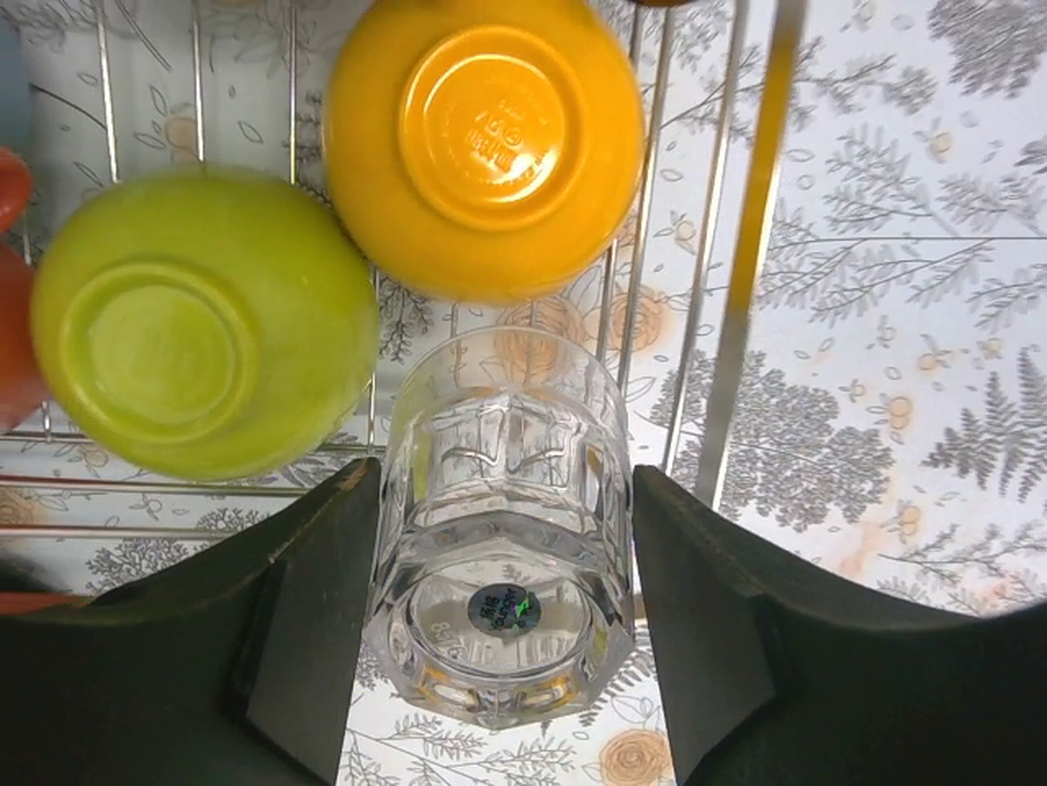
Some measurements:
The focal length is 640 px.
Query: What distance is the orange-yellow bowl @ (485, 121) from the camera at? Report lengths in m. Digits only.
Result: 0.170
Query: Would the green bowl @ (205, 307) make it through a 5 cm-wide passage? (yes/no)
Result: No.
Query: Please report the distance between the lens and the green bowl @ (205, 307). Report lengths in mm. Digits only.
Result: 176
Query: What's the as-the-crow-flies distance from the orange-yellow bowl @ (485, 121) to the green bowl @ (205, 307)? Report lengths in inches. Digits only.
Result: 3.6
